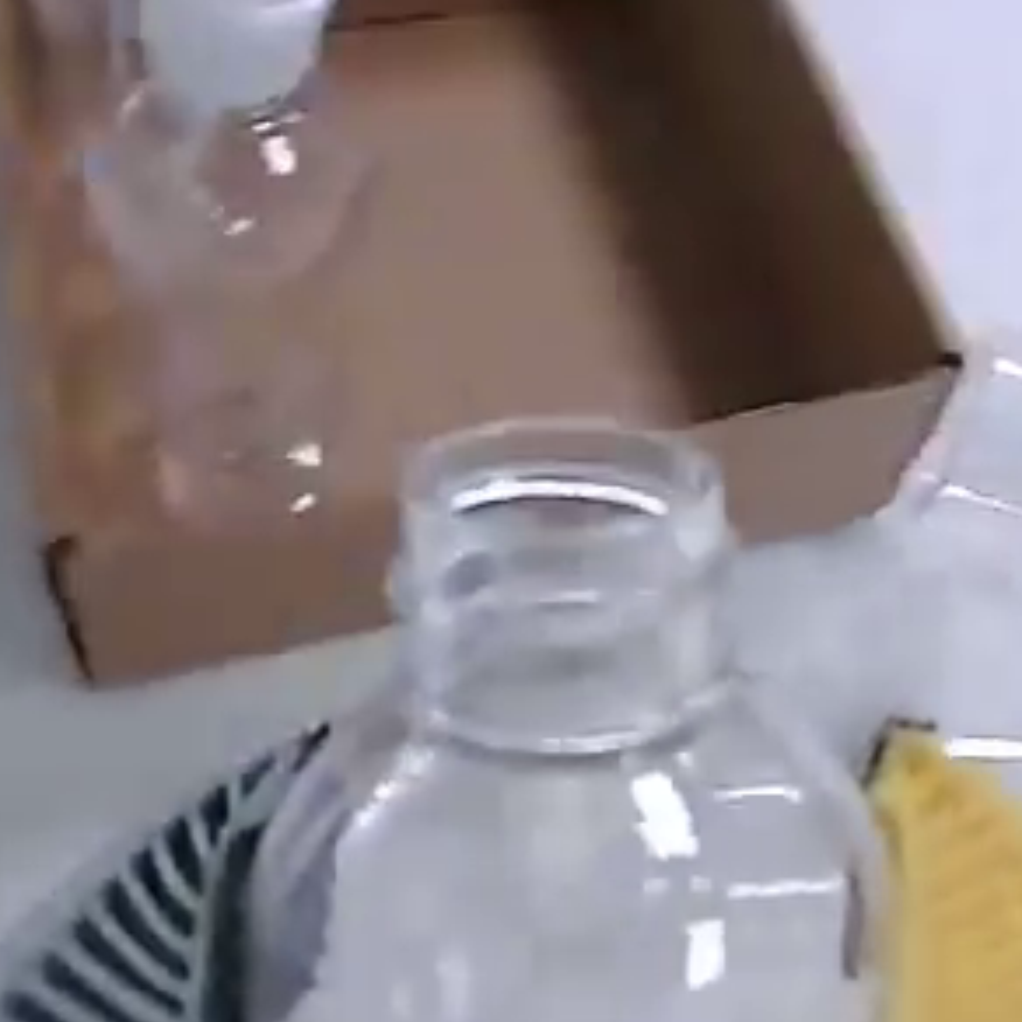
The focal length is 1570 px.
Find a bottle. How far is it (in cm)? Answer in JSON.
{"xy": [561, 890], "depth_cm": 12.7}
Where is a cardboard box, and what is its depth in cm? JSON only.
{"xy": [631, 222], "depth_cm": 36.8}
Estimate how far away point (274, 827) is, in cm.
14.0
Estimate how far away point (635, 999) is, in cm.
12.4
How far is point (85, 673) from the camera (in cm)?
28.6
